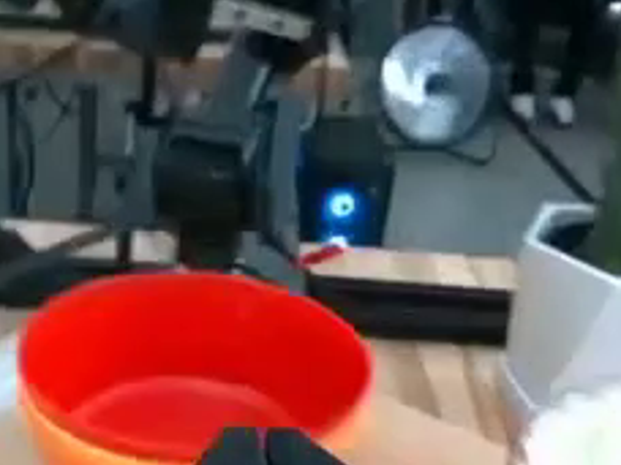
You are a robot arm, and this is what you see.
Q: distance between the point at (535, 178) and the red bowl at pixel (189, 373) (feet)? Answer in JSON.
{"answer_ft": 12.4}
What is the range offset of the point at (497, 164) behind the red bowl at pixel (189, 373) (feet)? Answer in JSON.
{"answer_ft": 12.3}
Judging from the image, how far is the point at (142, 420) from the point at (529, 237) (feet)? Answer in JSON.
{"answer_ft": 1.2}
